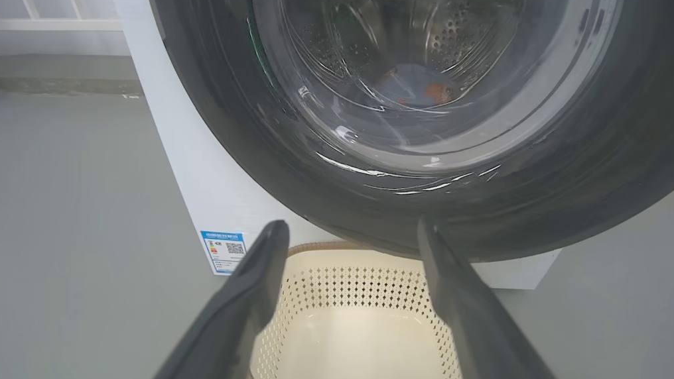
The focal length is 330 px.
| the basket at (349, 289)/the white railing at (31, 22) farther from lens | The white railing |
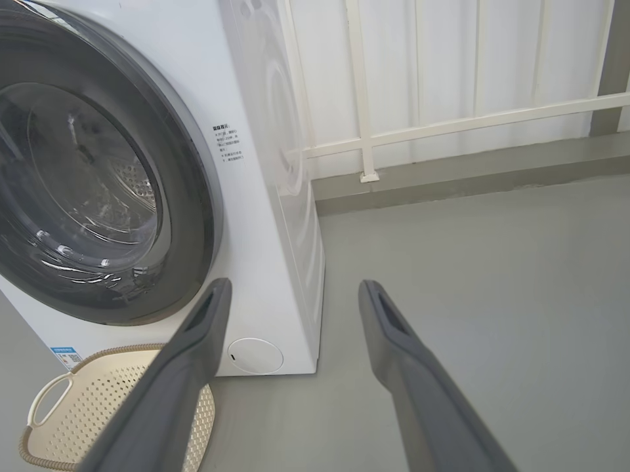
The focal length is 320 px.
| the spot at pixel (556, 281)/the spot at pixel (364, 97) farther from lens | The spot at pixel (364, 97) |
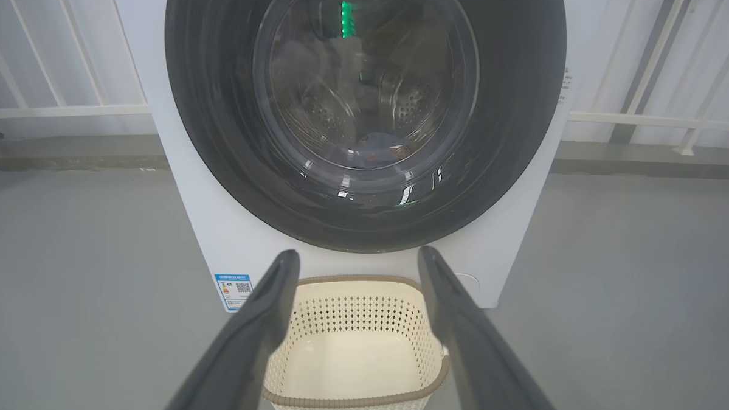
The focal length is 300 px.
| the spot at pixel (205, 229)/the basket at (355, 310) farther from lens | The basket at (355, 310) |
